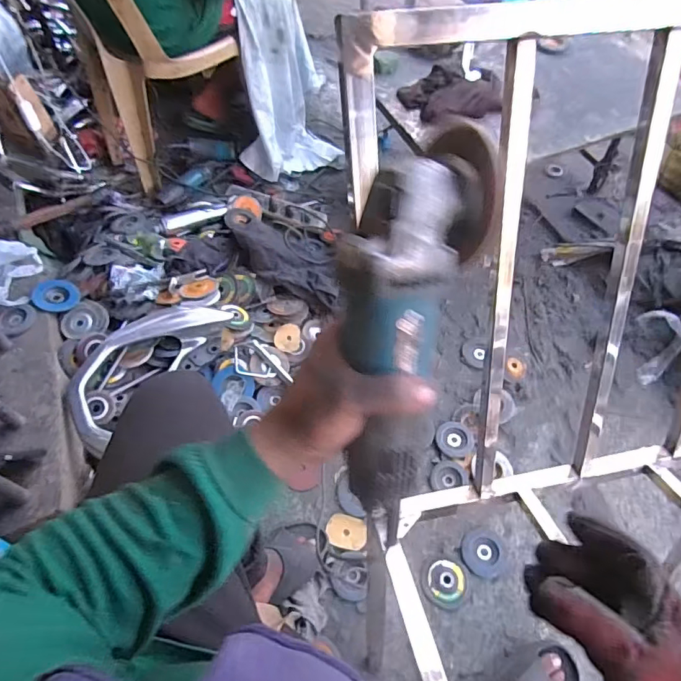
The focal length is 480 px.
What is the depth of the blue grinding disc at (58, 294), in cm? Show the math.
Edge pixels: (30, 296), (81, 296)
Physical span ~ 12.5 cm
Span in the image = 81 - 30 = 51 px
Depth = focal length * physical span / span in the image = 480 * 12.5 / 51 = 117.6 cm
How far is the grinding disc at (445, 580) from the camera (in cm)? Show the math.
Edge pixels: (445, 557), (445, 609)
Physical span ~ 10.6 cm
Span in the image = 609 - 557 = 52 px
Depth = focal length * physical span / span in the image = 480 * 10.6 / 52 = 97.8 cm
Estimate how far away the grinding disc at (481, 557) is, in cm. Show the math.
Edge pixels: (481, 528), (481, 578)
Physical span ~ 10.6 cm
Span in the image = 578 - 528 = 50 px
Depth = focal length * physical span / span in the image = 480 * 10.6 / 50 = 101.8 cm
